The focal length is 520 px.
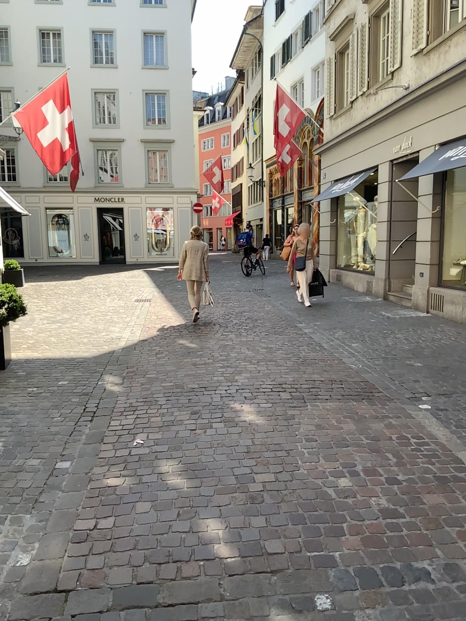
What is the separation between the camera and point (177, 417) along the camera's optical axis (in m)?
4.30

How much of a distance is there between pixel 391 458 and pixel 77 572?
6.96 feet

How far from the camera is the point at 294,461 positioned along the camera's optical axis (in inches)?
136

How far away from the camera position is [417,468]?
11.1 feet

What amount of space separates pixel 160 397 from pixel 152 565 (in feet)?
7.90

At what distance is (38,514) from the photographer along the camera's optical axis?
290cm

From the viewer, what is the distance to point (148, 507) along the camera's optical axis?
115 inches

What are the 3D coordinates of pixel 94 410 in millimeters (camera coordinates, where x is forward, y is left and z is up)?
(4496, 1209, -880)

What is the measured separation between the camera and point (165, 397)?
188 inches

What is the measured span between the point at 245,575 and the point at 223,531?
35cm

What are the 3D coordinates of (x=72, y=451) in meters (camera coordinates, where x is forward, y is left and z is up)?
(3.69, 1.15, -1.02)

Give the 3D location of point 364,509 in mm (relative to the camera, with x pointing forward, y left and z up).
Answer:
(2873, -722, -1114)

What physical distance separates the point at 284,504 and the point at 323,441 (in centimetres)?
95

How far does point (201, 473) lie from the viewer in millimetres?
3309

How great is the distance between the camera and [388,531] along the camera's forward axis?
2.67 m

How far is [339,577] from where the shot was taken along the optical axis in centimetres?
231
